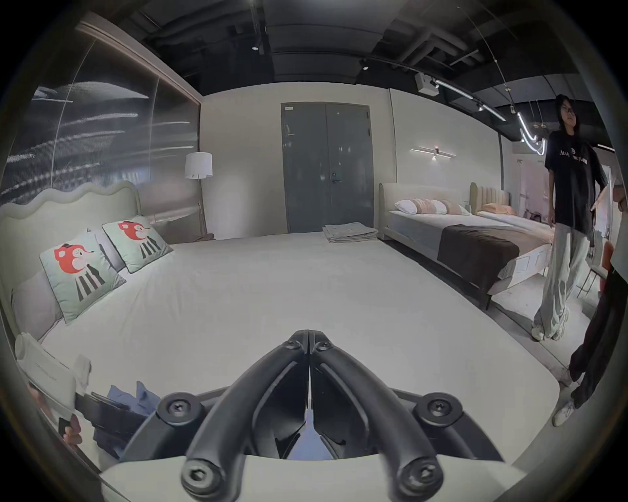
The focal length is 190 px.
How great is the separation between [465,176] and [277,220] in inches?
154.67

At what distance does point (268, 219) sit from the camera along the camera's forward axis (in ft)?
9.312

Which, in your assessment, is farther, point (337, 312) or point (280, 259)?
point (280, 259)

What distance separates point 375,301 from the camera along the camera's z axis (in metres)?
0.491

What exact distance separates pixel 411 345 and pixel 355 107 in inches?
131.62

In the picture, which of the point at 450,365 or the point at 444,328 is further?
the point at 444,328

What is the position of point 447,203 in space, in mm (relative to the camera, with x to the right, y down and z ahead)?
(2225, -812, 2522)

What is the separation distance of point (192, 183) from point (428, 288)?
9.751 ft

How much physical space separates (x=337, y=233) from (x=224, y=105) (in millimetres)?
2968

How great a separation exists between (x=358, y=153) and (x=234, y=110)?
2158mm

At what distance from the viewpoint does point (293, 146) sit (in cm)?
254.6

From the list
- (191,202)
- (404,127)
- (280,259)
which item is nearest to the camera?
(280,259)

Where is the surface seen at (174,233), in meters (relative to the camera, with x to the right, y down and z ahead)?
(-1.693, -0.220, 1.833)

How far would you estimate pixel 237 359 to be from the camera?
0.306 m

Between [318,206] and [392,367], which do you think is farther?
[318,206]

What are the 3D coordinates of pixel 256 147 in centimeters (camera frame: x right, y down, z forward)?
(-88.8, -161.1, 247.9)

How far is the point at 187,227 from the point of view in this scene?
2.130m

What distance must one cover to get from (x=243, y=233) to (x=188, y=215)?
936 millimetres

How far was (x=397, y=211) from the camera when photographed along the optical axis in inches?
101.45

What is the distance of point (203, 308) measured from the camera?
470 millimetres

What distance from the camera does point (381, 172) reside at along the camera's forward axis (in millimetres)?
2776

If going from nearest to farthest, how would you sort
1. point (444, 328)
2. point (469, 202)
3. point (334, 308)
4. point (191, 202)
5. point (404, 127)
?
1. point (444, 328)
2. point (334, 308)
3. point (191, 202)
4. point (404, 127)
5. point (469, 202)

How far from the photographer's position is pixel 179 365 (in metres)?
0.267
